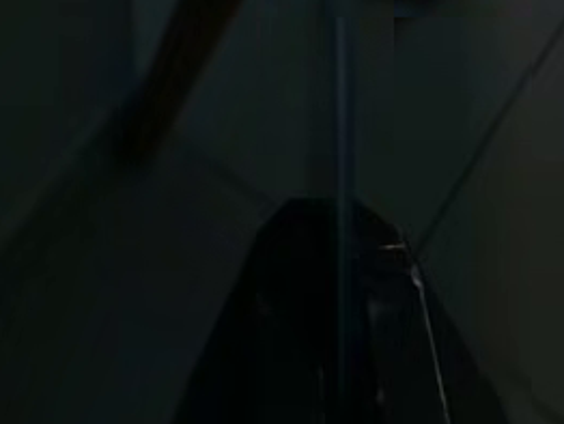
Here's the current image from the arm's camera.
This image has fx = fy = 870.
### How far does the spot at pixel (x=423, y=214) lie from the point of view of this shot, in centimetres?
roughly 80.8 cm

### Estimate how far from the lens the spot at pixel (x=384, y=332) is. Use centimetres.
roughly 8.1 cm

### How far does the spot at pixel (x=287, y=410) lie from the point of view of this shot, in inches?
roughly 2.9 in

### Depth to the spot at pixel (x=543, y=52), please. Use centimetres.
roughly 86.9 cm

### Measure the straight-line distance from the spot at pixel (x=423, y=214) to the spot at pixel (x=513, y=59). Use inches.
roughly 7.5 in

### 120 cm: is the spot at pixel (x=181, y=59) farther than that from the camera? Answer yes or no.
no

